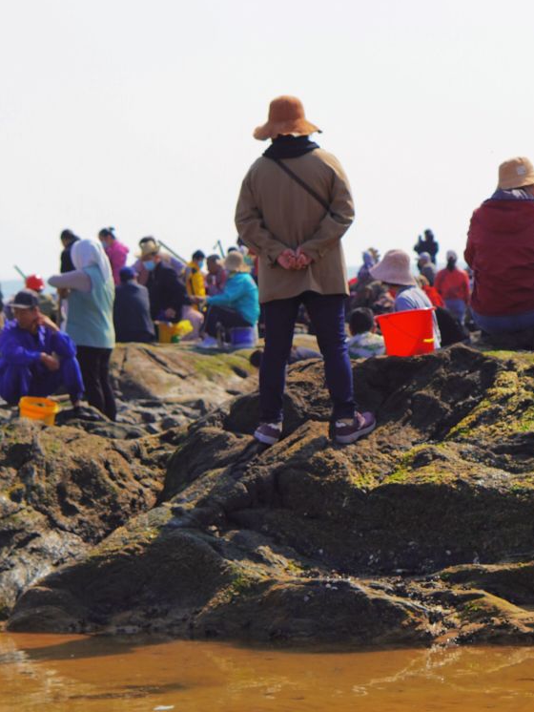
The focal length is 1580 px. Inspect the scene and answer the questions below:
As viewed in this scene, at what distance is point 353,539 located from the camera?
825 cm

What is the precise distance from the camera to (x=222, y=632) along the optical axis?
7760mm

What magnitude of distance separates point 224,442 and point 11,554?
57.8 inches

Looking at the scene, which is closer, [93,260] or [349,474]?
[349,474]

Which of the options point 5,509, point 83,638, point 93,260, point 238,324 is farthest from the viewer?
point 238,324

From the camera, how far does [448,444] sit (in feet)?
28.4

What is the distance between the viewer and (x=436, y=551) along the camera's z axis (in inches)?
316

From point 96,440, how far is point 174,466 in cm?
57

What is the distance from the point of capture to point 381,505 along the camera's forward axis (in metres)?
8.25

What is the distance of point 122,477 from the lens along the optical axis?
32.5ft

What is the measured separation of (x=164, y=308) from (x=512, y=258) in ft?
43.0

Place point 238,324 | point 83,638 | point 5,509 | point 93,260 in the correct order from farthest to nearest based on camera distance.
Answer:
point 238,324, point 93,260, point 5,509, point 83,638

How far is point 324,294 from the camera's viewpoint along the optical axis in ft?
28.7

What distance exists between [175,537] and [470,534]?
1.54m

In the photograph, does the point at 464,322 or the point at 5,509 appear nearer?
the point at 5,509

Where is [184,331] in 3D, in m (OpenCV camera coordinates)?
(-1.19, -0.35, 22.91)

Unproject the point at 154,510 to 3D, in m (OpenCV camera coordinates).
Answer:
(-0.61, 0.84, 8.71)

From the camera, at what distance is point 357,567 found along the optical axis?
8128 mm

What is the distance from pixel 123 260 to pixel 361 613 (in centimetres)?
1607

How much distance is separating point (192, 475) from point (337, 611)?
7.58 feet

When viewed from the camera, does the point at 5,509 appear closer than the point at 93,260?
Yes

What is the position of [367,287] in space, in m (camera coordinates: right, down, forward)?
(1.58, -1.07, 24.81)

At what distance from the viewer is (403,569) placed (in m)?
8.03
